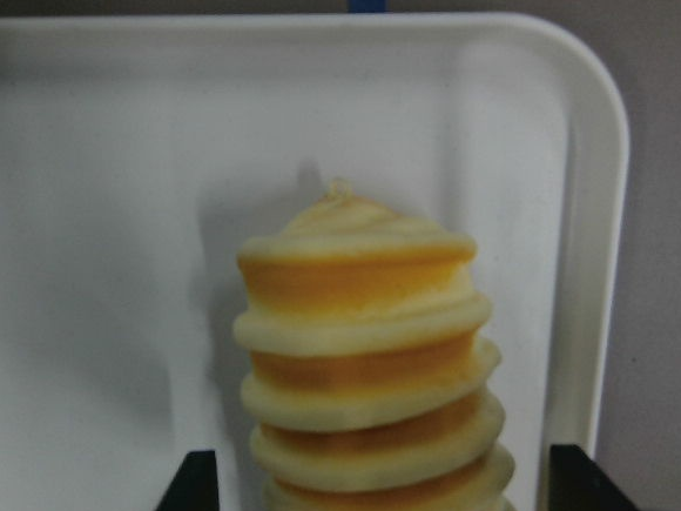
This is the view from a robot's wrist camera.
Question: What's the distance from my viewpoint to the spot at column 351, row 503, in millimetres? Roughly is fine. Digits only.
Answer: 126

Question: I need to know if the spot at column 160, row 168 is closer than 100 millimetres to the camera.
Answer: No

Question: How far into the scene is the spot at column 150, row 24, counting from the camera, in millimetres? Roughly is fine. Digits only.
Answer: 137

